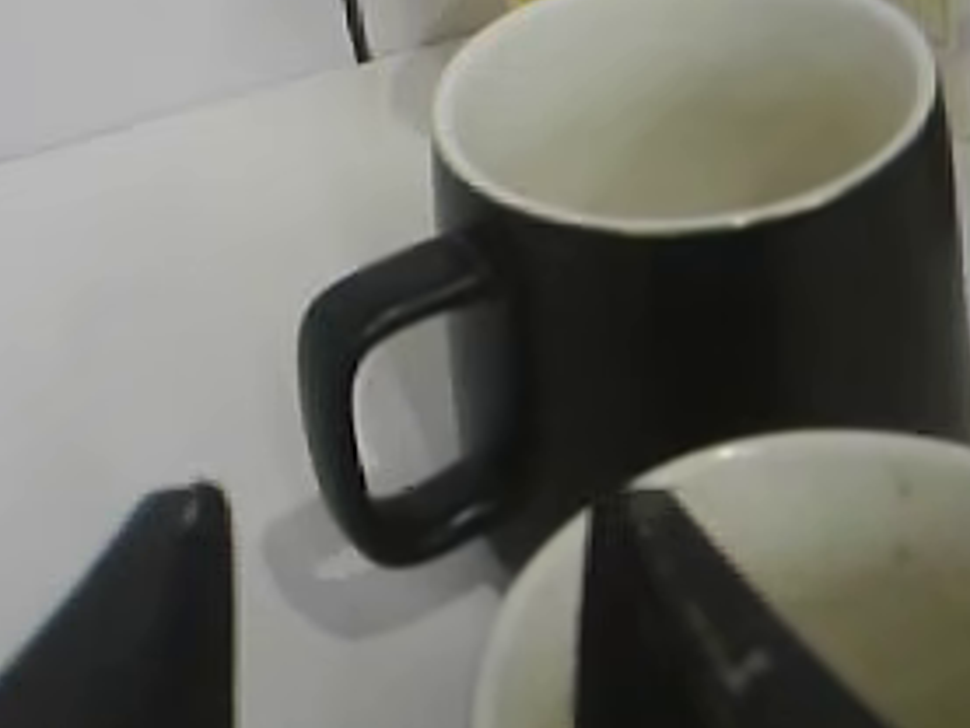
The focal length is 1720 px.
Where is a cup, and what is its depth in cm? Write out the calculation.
Location: (695, 246)
Edge pixels: (299, 341), (951, 165)
Span in the image = sqrt((951 - 299)**2 + (341 - 165)**2) = 675 px
Actual span ~ 10.3 cm
Depth = focal length * actual span / span in the image = 1720 * 10.3 / 675 = 26.2 cm
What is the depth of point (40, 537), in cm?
33.7
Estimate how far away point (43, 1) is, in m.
0.45
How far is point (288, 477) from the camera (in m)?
0.34
